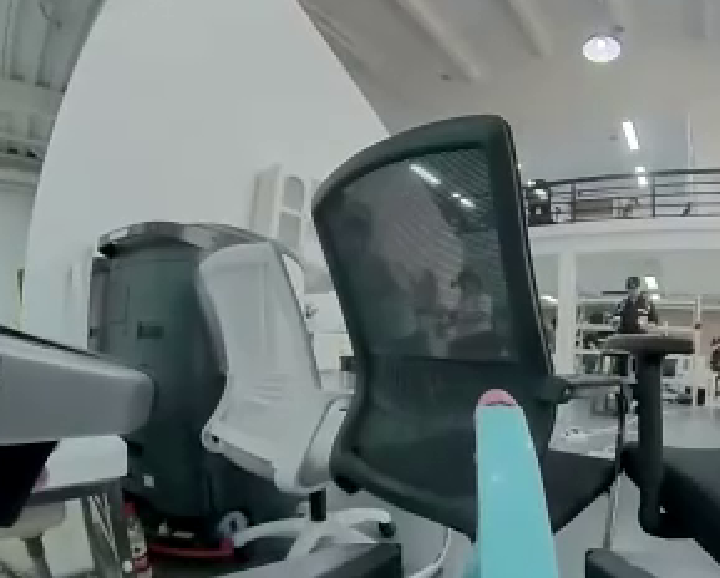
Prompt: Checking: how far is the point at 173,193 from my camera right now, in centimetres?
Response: 248.3 centimetres

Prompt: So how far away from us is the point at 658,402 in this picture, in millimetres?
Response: 446 millimetres

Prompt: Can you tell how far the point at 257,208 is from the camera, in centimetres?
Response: 291.0 centimetres

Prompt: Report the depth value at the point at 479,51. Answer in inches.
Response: 227.6 inches

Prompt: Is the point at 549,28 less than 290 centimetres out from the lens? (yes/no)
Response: no

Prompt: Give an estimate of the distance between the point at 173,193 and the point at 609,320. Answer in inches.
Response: 201.1 inches

